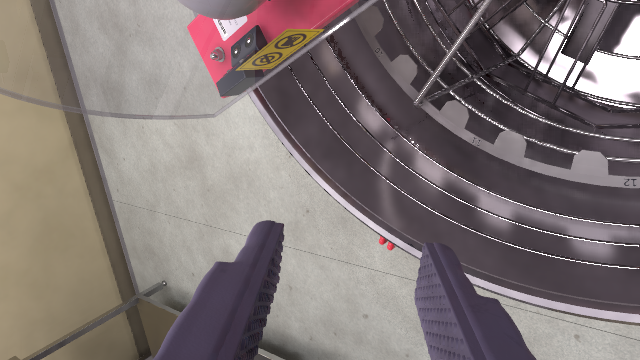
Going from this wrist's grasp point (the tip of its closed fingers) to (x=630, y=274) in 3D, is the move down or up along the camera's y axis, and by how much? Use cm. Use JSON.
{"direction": "down", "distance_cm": 5.0}

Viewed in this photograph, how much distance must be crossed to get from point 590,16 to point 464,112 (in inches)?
13.44

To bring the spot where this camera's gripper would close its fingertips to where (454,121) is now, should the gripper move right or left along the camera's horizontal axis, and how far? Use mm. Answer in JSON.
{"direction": "right", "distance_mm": 160}

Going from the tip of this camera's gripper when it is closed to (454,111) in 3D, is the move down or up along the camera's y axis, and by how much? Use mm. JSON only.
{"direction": "up", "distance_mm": 118}

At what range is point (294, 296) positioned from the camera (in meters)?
2.457

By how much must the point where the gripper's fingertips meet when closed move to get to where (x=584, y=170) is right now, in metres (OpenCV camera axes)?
(0.286, -0.042, 0.398)

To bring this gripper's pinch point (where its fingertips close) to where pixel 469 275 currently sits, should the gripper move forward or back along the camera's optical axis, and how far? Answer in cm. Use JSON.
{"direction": "forward", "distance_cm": 29.8}

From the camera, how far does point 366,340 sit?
7.357ft

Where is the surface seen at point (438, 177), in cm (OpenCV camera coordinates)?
(14.2, -0.3, 64.6)

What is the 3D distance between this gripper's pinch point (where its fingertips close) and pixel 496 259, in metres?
0.353

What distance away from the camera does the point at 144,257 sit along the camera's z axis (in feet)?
10.840

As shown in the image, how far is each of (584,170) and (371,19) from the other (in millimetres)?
324

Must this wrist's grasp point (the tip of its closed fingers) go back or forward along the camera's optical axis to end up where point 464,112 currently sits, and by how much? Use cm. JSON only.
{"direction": "forward", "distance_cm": 46.7}

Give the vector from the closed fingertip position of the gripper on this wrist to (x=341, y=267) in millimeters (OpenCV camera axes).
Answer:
(76, 324, 1979)

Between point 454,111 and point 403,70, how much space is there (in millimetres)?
88

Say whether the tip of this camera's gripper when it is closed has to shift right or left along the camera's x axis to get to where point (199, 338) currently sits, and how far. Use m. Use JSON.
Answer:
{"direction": "left", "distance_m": 0.038}

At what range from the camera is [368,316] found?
2.183m

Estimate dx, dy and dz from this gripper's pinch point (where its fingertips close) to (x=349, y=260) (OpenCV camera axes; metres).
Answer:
(0.106, 0.289, 1.934)

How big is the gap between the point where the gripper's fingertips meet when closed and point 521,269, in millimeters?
347

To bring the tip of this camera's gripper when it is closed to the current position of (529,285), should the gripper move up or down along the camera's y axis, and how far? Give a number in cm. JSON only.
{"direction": "down", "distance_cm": 6.2}
